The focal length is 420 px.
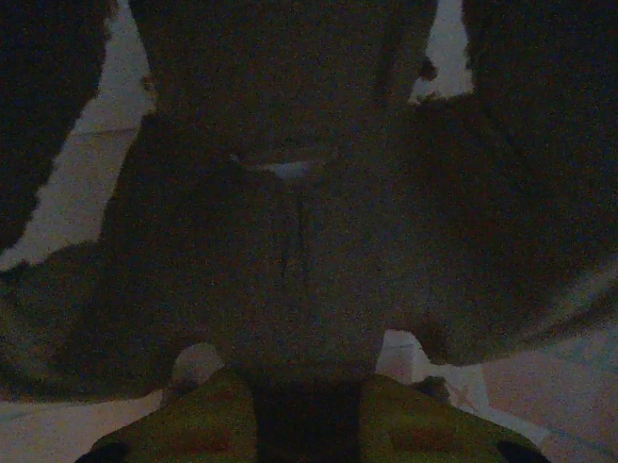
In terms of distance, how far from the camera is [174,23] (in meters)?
0.082

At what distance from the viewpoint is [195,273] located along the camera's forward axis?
8.7 cm

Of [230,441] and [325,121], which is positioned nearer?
[230,441]

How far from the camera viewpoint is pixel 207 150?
0.091m

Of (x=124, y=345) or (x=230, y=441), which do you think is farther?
(x=124, y=345)

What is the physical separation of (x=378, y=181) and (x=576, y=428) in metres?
0.136

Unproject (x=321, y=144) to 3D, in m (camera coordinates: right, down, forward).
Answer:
(0.003, -0.019, 0.091)

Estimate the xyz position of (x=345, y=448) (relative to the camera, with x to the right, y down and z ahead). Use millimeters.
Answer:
(7, 43, 81)

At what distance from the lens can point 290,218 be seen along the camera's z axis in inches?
3.38

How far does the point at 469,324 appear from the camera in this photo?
0.285ft

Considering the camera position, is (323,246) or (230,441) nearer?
(230,441)

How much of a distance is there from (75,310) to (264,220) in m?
0.041

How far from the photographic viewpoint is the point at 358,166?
0.092m

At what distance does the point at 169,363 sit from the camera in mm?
89

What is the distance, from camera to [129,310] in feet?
0.279

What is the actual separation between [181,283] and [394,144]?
0.055 metres

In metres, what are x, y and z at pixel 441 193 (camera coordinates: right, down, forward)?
(0.027, -0.008, 0.087)

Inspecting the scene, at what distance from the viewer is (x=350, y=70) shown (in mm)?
89

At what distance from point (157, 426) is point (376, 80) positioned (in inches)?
3.08

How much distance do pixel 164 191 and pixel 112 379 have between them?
4.0 centimetres

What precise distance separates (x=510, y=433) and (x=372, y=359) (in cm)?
3.0
